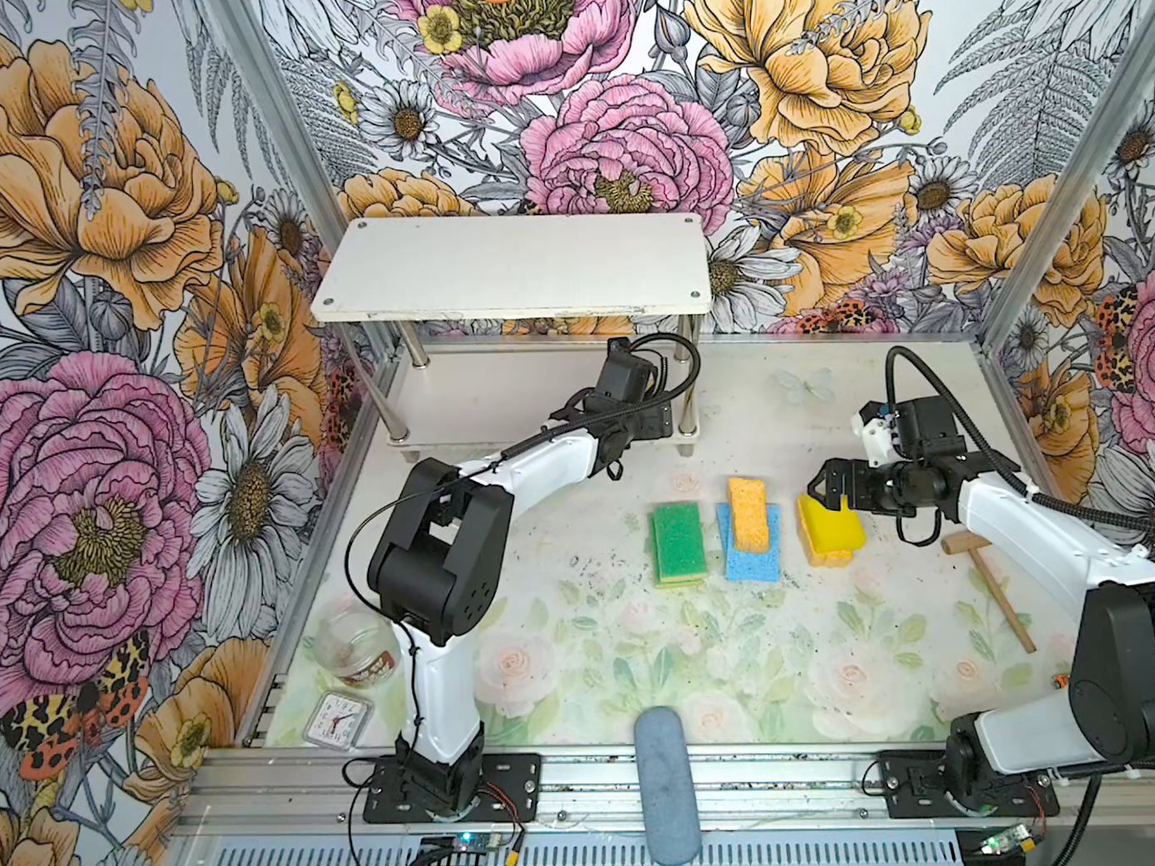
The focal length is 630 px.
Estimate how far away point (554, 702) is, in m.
0.816
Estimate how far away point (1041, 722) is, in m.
0.563
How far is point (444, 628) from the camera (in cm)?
51.8
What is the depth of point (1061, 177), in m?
1.025
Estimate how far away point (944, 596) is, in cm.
90.8
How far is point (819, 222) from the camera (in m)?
1.092
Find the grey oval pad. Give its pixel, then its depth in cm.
(668, 797), 71.4 cm
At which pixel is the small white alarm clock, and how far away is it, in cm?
(335, 721), 77.9 cm
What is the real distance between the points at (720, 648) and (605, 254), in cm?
56.0
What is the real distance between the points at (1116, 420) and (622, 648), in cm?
79.9
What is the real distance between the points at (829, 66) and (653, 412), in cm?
55.3
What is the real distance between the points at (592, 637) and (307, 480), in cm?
52.6
